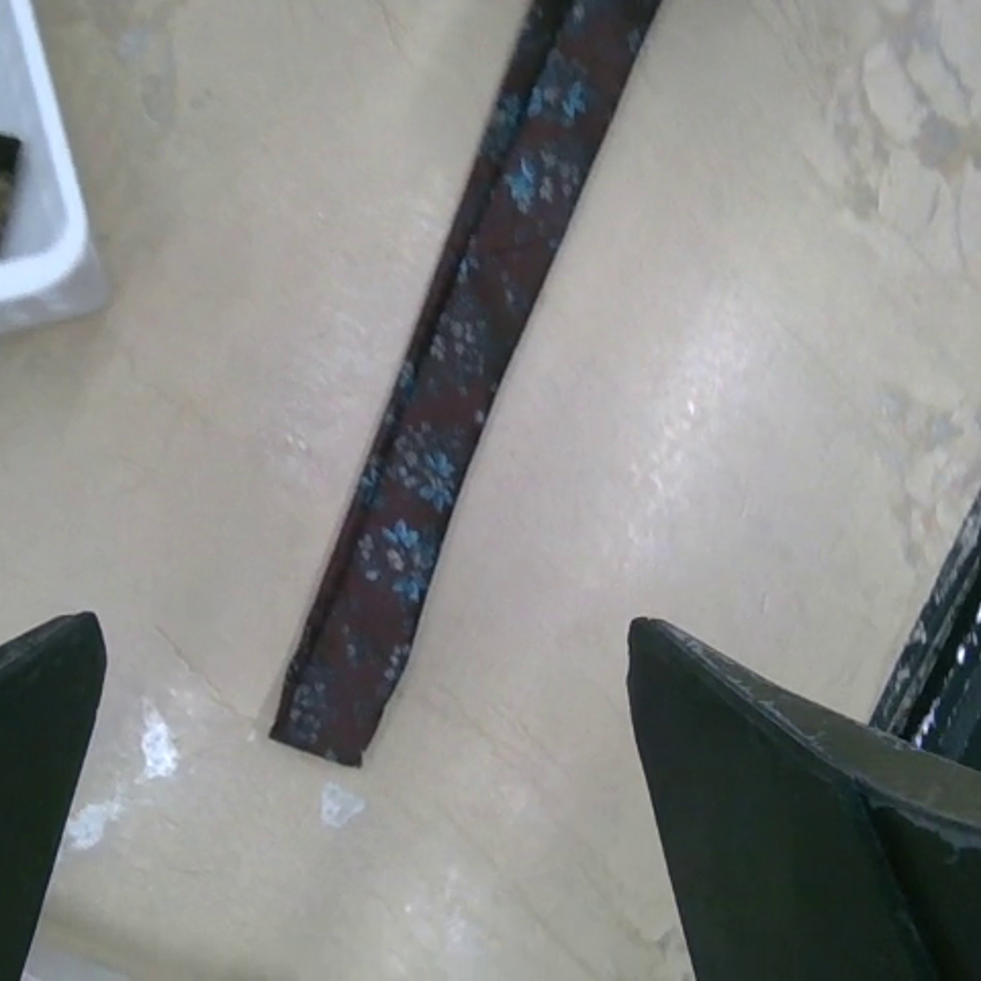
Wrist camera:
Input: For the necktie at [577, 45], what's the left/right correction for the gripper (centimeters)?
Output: 7.5 centimetres to the right
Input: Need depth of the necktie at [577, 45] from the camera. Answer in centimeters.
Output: 35.0 centimetres
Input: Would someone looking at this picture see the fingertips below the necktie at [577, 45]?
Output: yes
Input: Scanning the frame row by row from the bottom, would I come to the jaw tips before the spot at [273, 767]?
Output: no
